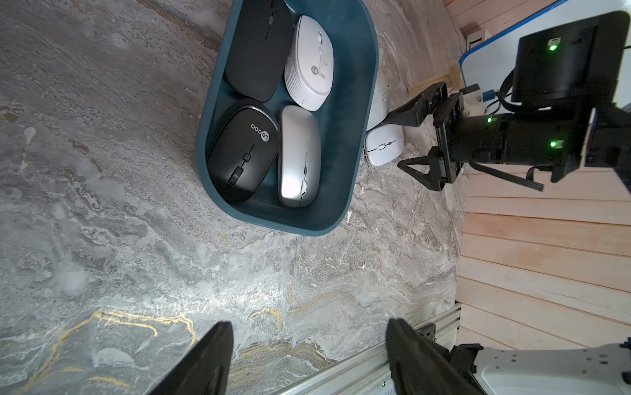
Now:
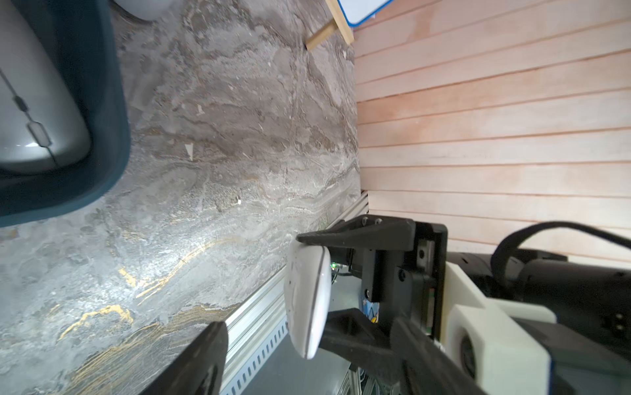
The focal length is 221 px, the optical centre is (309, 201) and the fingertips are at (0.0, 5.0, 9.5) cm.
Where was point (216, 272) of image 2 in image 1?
[333, 320]
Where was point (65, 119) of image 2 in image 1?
[313, 182]
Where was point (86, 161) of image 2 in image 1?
[309, 207]
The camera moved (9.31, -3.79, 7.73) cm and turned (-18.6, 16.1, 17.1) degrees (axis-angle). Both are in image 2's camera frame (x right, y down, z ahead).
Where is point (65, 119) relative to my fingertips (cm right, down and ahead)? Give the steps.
In image 1: (313, 182)
Lens distortion: small
Corrected for the turn = (313, 182) rotated by (18.6, -16.1, -17.1) degrees = (229, 113)
Shift in x = 229 - 65 = 164 px
Pixels from centre = 229 - 309 = -80 px
Depth = (focal length · move right - pixels from centre · move ahead) / shift = (221 · 9.31 - (-80) · 7.73) / 164 = (2057.51 - (-618.4)) / 164 = 2675.91 / 164 = 16.3 cm
Right of the camera ≈ -18.0 cm
Down from the camera ≈ -5.7 cm
From the fingertips = (right, down, depth) - fingertips = (-18.0, -5.7, 16.3) - (0.0, 5.0, 9.5) = (-18.0, -10.7, 6.8) cm
If I closed now, would that point be between the fingertips? no
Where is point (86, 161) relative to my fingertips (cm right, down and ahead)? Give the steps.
In image 1: (309, 207)
Lens distortion: small
Corrected for the turn = (309, 207) rotated by (18.6, -16.1, -17.1) degrees = (235, 142)
Shift in x = 235 - 86 = 149 px
Pixels from centre = 235 - 309 = -74 px
Depth = (focal length · move right - pixels from centre · move ahead) / shift = (221 · 9.31 - (-74) · 7.73) / 149 = (2057.51 - (-572.02)) / 149 = 2629.53 / 149 = 17.6 cm
Right of the camera = (x - centre x) · depth / focal length = (86 - 309) · 17.6 / 221 = -17.8 cm
Down from the camera = (y - centre y) · depth / focal length = (161 - 201) · 17.6 / 221 = -3.2 cm
From the fingertips = (right, down, depth) - fingertips = (-17.8, -3.2, 17.6) - (0.0, 5.0, 9.5) = (-17.8, -8.2, 8.1) cm
If I closed now, would that point be between the fingertips? no
